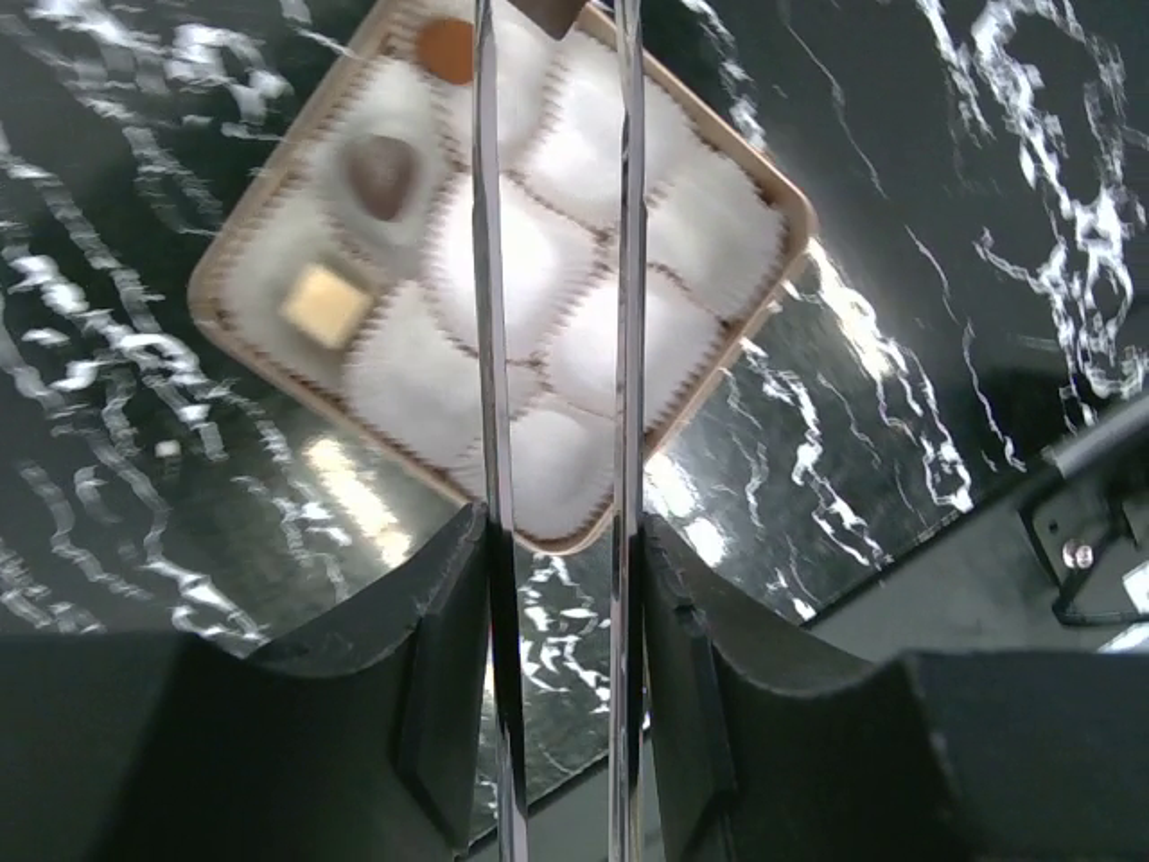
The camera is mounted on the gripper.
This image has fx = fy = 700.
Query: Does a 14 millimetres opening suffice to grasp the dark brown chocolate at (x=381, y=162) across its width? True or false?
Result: False
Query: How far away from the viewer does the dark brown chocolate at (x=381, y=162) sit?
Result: Depth: 29.0 centimetres.
